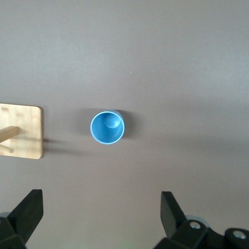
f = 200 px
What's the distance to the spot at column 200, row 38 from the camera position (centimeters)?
about 51.4 centimeters
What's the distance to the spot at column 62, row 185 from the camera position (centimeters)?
about 61.6 centimeters
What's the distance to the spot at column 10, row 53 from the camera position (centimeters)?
about 53.9 centimeters
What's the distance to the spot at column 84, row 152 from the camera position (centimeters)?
about 59.0 centimeters
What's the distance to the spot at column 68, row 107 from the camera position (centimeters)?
about 56.5 centimeters
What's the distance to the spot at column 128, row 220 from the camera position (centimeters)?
about 63.0 centimeters
